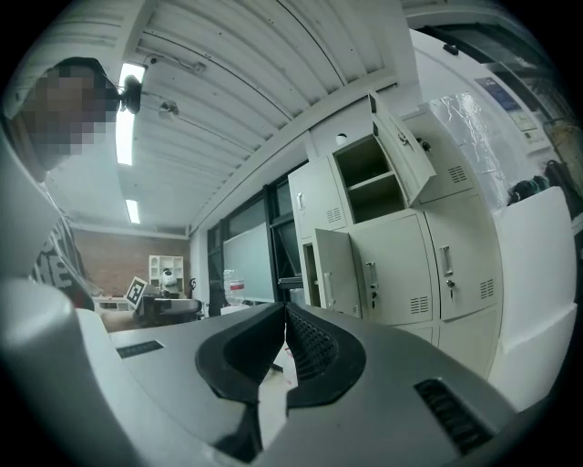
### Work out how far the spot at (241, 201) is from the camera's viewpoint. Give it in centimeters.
257

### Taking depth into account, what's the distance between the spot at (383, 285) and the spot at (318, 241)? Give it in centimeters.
34

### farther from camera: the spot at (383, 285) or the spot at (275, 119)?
spot at (275, 119)

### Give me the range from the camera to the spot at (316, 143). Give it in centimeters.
132

